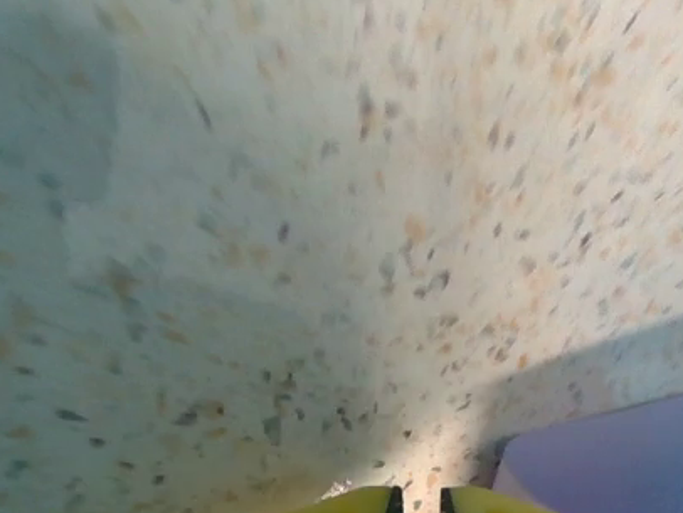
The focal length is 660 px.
The camera depth at pixel (258,200) is 3.3 in.
Relative to the camera, pixel (152,360) sits at a depth of 3.3 in.
The photo places pixel (456,438) at a depth of 4.2 in.
The segment joining pixel (52,387) and pixel (667,343) has a length of 4.4 in.
The front-to-back separation from pixel (194,370) back to pixel (667,343) is 1.7 in.
